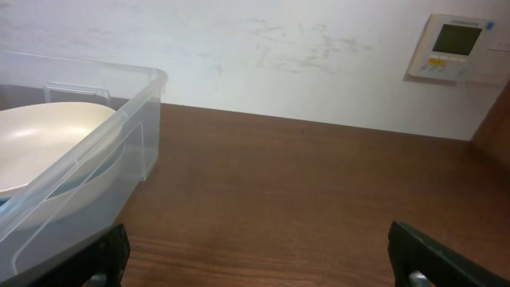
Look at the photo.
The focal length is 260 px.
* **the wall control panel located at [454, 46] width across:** 13.6 centimeters
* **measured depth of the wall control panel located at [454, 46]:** 51.5 centimeters
